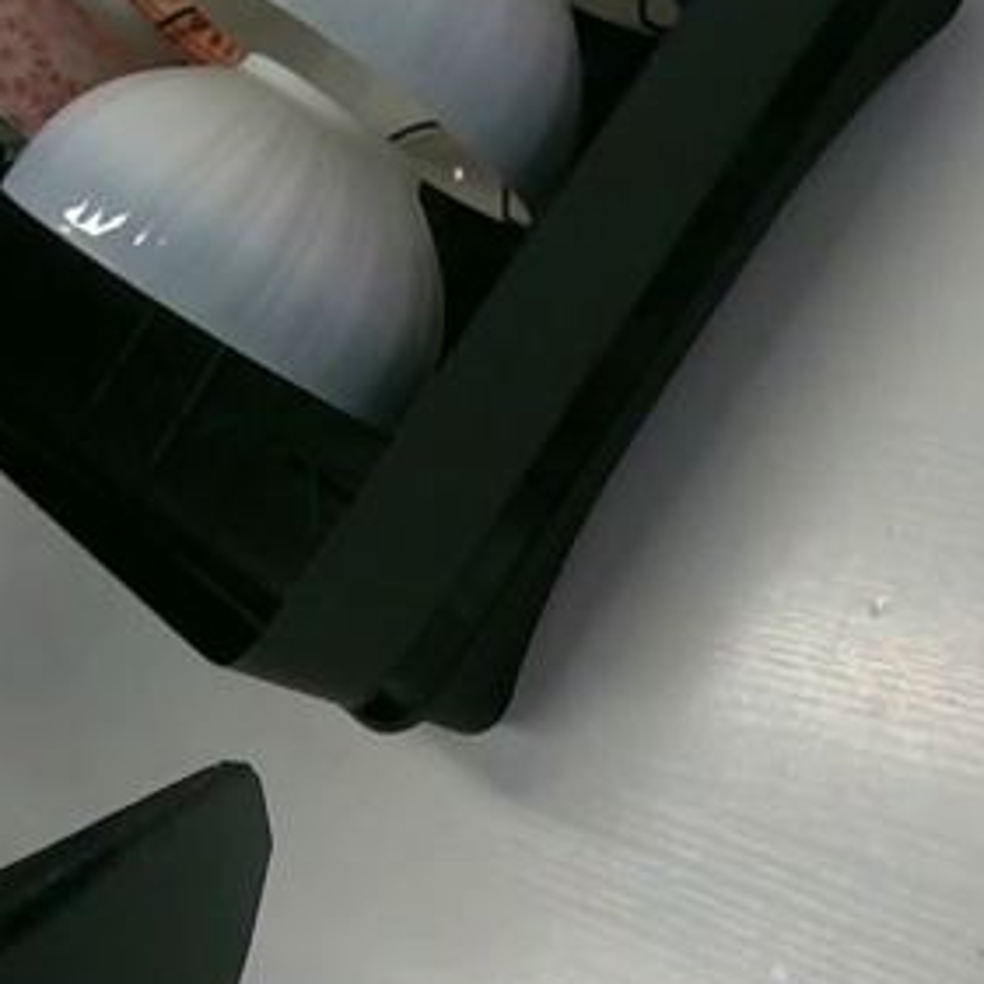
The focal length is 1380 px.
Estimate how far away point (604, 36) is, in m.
0.382
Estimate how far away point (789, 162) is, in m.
0.390
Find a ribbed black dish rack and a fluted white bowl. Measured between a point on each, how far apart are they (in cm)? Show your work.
Ribbed black dish rack: at (365, 569), depth ≈ 34.7 cm
Fluted white bowl: at (232, 197), depth ≈ 32.1 cm
Difference across the image ≈ 9.0 cm
Depth difference = 34.7 - 32.1 = 2.6 cm
Distance = √(difference across the image² + depth difference²) = √(9.0² + 2.6²) = 9.4 cm
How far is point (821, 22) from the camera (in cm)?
37.6
